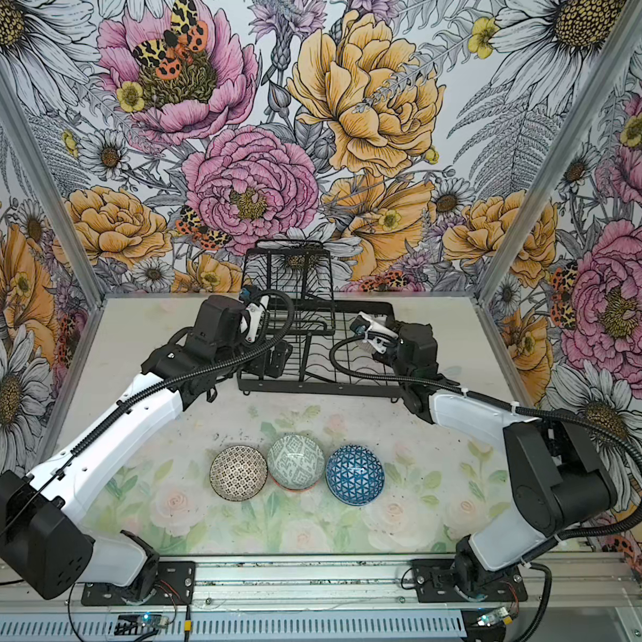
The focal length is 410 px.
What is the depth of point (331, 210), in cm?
106.2
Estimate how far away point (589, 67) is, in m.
0.81
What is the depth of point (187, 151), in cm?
93.9
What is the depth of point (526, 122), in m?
0.89
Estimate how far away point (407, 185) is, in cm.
101.3
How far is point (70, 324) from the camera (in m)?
1.14
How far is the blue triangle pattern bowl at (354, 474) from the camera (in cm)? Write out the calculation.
Edges: (333, 496), (376, 452)
Actual size ≈ 12.7 cm
Size in pixels = √((376 − 333)² + (496 − 452)²) = 62 px
Depth = focal length × actual size ÷ size in pixels = 410 × 12.7 ÷ 62 = 84.0 cm
